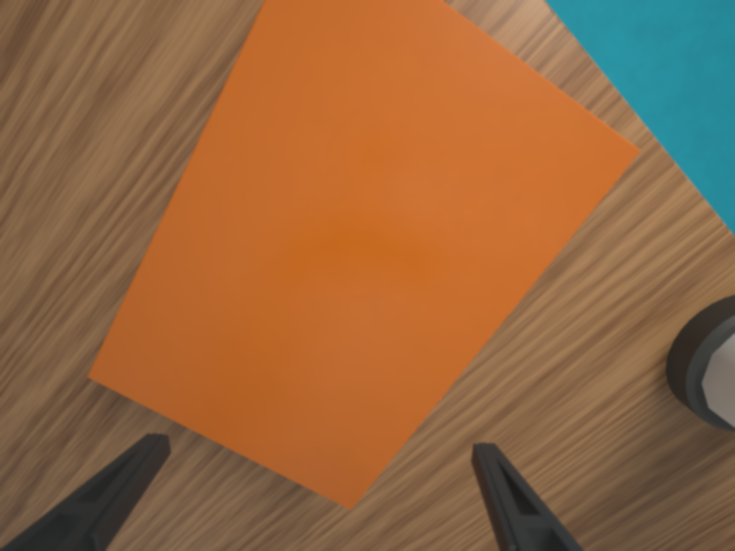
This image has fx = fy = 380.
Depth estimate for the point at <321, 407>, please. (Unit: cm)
approx. 19.8 cm
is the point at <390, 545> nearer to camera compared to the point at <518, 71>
no
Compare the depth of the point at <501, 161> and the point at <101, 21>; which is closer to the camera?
the point at <501, 161>
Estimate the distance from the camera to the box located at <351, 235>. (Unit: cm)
approx. 17.1 cm
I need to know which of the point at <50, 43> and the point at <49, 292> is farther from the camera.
the point at <49, 292>
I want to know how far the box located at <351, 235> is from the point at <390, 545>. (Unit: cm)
approx. 26.6 cm
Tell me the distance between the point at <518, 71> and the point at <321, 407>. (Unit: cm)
approx. 17.7 cm
